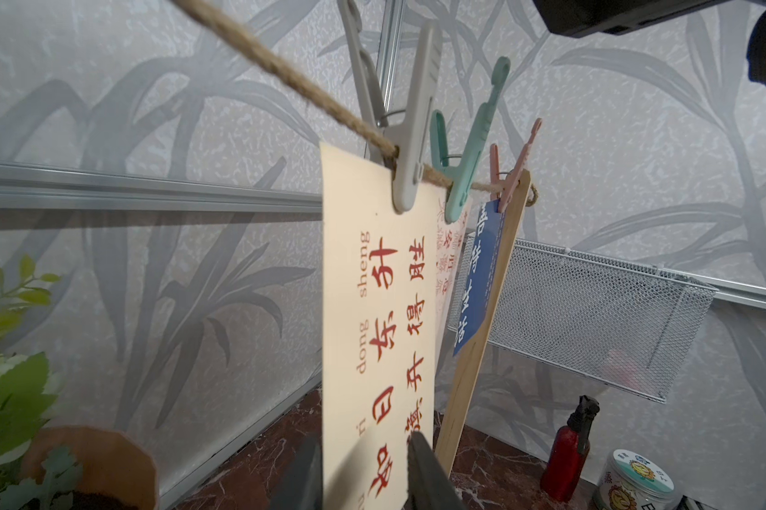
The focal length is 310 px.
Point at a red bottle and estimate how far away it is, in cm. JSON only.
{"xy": [569, 453], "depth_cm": 50.5}
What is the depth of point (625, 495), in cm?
48.2
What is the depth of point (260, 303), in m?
0.536
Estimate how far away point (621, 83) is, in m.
0.530
